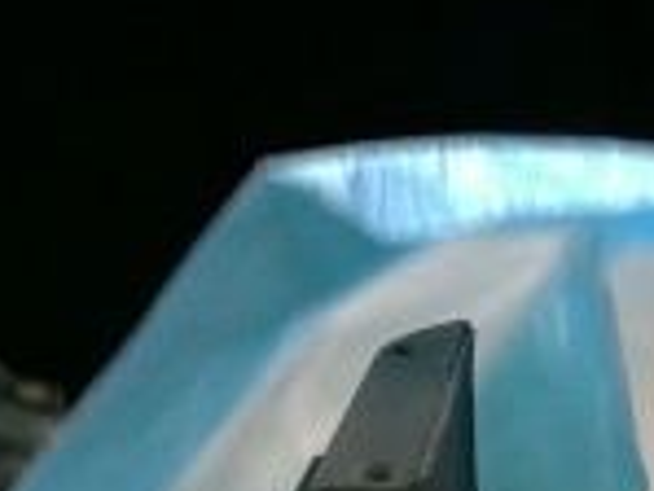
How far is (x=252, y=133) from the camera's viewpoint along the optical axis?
121.5cm

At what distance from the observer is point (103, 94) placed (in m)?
1.134

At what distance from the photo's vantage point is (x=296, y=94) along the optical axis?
1.227 meters

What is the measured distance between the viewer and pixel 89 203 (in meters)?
1.155

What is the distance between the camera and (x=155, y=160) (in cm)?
117.4

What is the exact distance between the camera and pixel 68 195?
114.2cm

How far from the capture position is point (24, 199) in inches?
44.40

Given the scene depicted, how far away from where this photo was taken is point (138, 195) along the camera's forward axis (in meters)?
1.174

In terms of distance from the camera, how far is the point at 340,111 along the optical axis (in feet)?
4.130
